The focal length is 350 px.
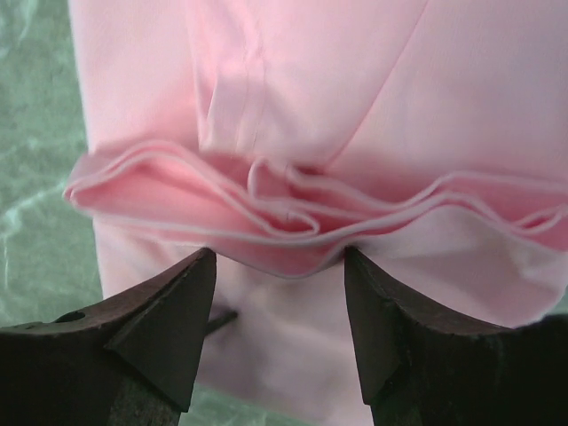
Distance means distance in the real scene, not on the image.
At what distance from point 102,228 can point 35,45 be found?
91 millimetres

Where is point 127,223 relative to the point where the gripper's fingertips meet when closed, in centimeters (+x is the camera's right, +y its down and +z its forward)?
(-7.0, -1.3, 1.1)

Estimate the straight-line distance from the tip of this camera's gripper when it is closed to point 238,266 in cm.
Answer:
3.7

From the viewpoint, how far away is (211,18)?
12.4 centimetres

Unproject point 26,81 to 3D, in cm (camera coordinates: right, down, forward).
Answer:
(-13.2, -6.5, 17.2)

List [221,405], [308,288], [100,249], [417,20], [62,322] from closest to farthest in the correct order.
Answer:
1. [62,322]
2. [417,20]
3. [308,288]
4. [100,249]
5. [221,405]

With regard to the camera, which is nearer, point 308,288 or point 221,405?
point 308,288

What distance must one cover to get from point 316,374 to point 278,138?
13.1cm

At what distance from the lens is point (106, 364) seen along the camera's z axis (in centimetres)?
6.2

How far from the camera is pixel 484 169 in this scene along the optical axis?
0.414 feet

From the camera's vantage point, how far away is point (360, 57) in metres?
0.117

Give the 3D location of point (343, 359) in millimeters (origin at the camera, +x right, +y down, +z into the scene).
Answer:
(27, 77, 180)

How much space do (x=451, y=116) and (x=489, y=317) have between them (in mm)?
88

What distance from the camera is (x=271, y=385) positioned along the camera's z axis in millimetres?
205

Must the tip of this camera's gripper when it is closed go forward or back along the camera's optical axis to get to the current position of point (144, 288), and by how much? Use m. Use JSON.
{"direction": "back", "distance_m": 0.054}

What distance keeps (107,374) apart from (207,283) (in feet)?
0.229

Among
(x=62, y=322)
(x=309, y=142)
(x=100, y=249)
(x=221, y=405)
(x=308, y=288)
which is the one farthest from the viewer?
(x=221, y=405)

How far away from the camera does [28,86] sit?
0.174 metres

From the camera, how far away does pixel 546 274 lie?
13.3cm

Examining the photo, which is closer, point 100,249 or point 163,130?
point 163,130

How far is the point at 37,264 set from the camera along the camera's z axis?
0.243m

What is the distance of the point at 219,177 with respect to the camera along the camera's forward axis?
0.465 ft

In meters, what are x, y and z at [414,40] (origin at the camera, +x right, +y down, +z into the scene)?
(0.040, -0.056, 0.114)

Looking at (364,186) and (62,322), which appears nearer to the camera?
(62,322)

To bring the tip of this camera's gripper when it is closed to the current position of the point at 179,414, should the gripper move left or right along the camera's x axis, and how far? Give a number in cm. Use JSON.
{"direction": "left", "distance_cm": 2.7}

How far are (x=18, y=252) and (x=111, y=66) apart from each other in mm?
177
